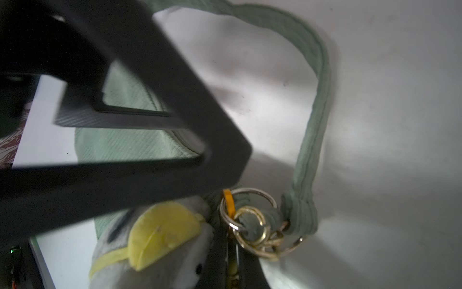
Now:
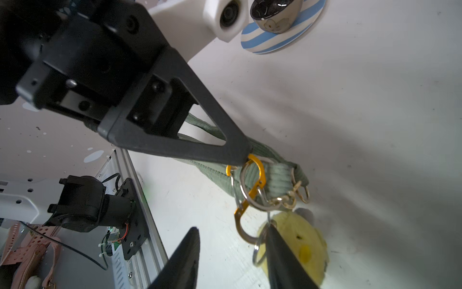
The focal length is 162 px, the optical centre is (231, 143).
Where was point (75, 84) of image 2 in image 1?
moved
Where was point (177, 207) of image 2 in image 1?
[67, 243]
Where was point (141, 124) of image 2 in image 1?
moved
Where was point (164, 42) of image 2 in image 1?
moved
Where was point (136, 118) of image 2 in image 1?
moved
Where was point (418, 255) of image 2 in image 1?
[325, 246]
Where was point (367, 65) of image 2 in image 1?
out of view
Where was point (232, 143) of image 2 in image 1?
moved
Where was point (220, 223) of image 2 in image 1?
hidden
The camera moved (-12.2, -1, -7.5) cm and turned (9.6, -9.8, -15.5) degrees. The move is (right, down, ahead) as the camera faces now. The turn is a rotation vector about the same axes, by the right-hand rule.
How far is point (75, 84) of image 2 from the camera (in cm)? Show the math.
Same point in image 1: it moved, so can't triangulate
Estimated depth ≈ 7.4 cm
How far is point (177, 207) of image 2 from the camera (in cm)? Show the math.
Same point in image 1: (67, 243)
Lens distortion: small, but non-square pixels can throw off triangulation
Estimated depth ≈ 33.1 cm
